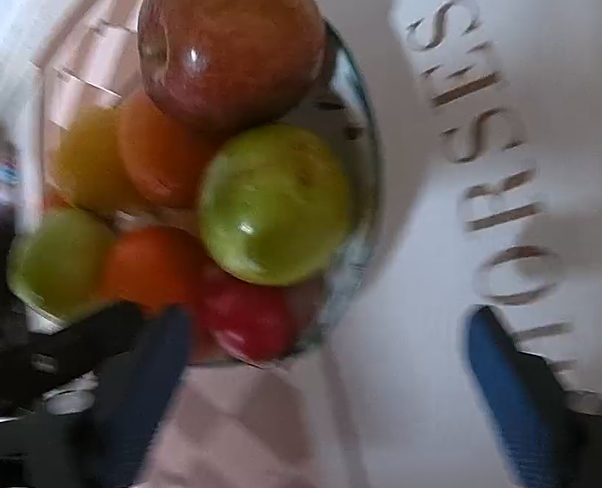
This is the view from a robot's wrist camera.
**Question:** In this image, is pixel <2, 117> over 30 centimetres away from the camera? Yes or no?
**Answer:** yes

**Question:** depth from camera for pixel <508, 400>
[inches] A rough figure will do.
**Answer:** Somewhere near 4 inches.

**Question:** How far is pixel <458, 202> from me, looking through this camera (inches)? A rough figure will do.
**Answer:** Close to 6 inches.

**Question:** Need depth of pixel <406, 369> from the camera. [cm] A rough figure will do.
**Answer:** Somewhere near 18 centimetres.

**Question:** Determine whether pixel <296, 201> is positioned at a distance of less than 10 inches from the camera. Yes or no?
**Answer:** yes

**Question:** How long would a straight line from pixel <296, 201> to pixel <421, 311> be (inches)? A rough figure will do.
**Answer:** 3 inches or so.

